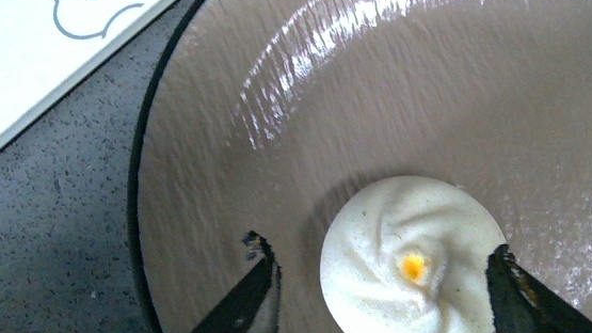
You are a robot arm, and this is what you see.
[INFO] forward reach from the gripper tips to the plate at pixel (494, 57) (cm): 8.0
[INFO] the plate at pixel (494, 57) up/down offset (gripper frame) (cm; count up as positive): 3.0
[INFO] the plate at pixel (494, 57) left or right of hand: right
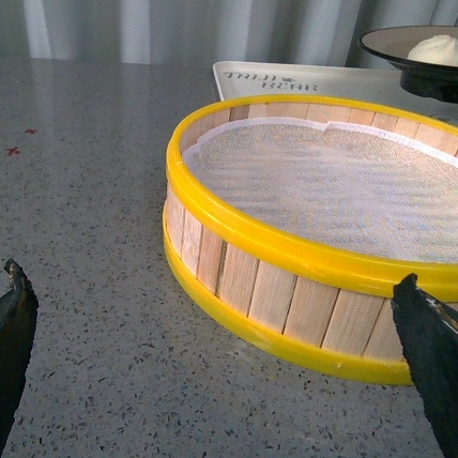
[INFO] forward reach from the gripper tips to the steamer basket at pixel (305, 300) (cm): 6.5
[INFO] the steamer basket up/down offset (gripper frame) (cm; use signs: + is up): -6.0
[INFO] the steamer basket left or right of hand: right
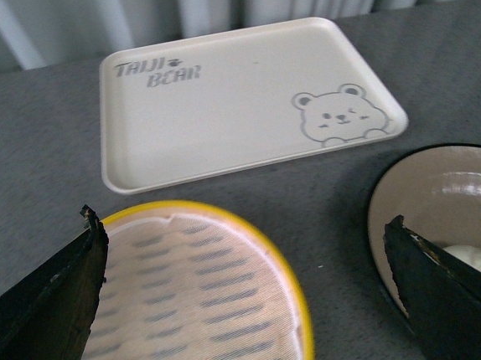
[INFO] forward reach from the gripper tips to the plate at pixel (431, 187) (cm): 19.9
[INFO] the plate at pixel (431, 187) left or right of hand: right
